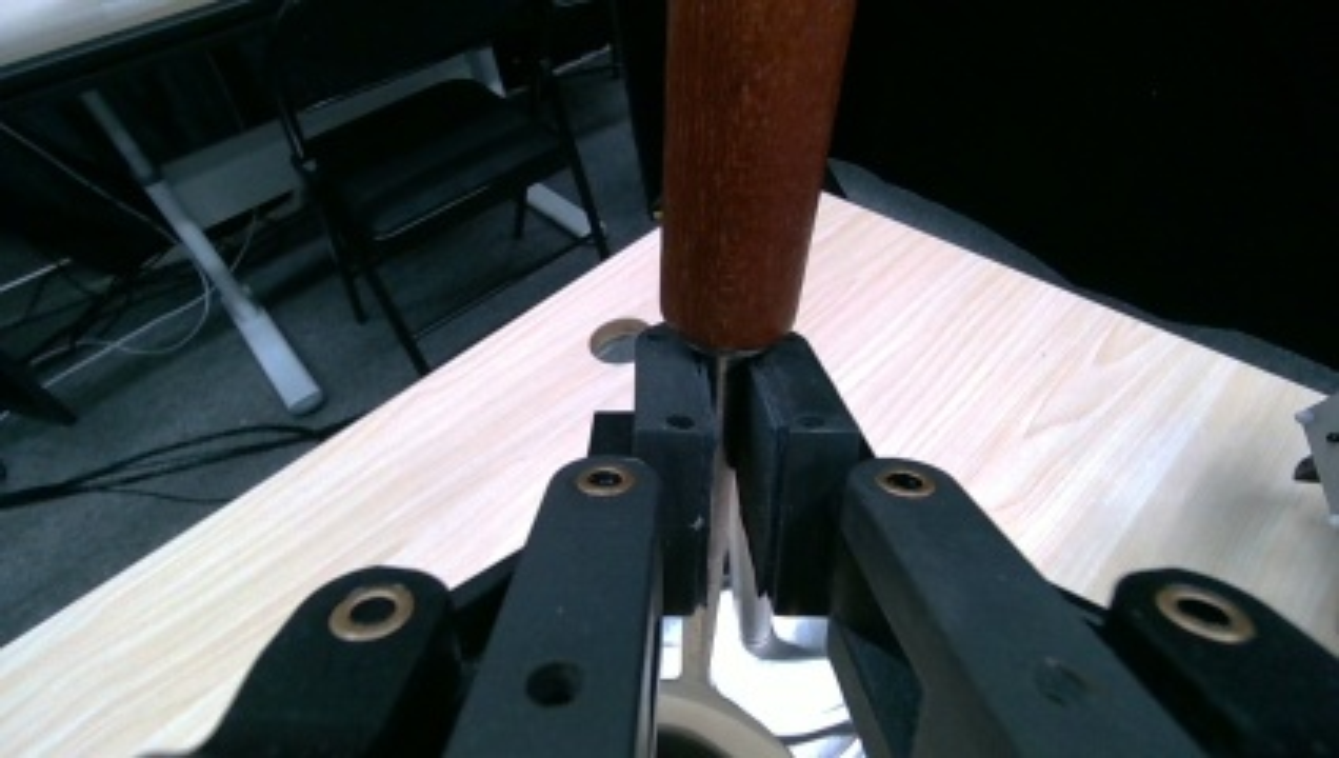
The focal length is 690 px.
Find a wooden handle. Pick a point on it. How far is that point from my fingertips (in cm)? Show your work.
Where the fingertips would meet: pixel (731, 418), depth ≈ 11.2 cm
Wooden handle: pixel (756, 48), depth ≈ 7.6 cm
Ahead = object depth - fingertip depth = 7.6 - 11.2 = -3.6 cm
Right of the fingertips ≈ -0.1 cm
Down from the fingertips ≈ -4.3 cm
Distance = √(ahead² + right² + down²) = √((-3.6)² + (-0.1)² + (-4.3)²) = 5.6 cm
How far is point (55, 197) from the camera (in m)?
1.575
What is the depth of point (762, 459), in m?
0.088
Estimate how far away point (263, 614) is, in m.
0.391
